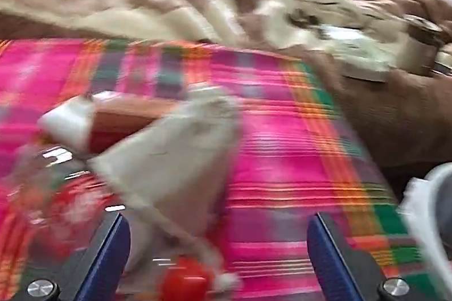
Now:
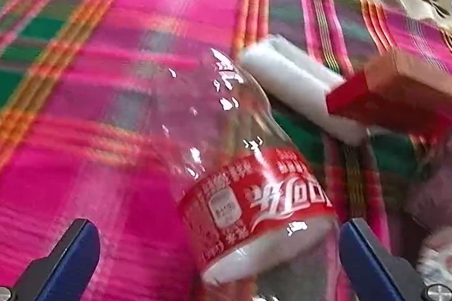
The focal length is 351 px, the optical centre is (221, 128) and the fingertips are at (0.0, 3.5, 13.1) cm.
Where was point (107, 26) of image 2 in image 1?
out of view
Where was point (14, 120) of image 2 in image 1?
out of view
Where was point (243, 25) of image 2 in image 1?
[65, 90]
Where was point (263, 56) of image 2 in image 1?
[54, 116]
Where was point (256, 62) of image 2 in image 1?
[48, 122]
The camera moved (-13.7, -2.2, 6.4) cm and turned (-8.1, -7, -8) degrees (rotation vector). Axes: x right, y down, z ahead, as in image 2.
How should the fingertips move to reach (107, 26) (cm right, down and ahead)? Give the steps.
Match in image 1: out of view, so can't triangulate
Depth by eye: about 26.9 cm
Right of the camera: about -9.3 cm
Down from the camera: about -8.3 cm
Offset = (right, down, depth) - fingertips = (-9.3, -8.3, 26.9) - (0.0, 3.5, 13.1) = (-9.3, -11.8, 13.8) cm
Between the fingers? no
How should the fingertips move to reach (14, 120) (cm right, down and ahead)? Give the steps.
Match in image 1: out of view, so can't triangulate
Depth by eye: about 19.2 cm
Right of the camera: about -12.9 cm
Down from the camera: about -0.5 cm
Offset = (right, down, depth) - fingertips = (-12.9, -0.5, 19.2) - (0.0, 3.5, 13.1) = (-12.9, -4.0, 6.1) cm
Between the fingers? no
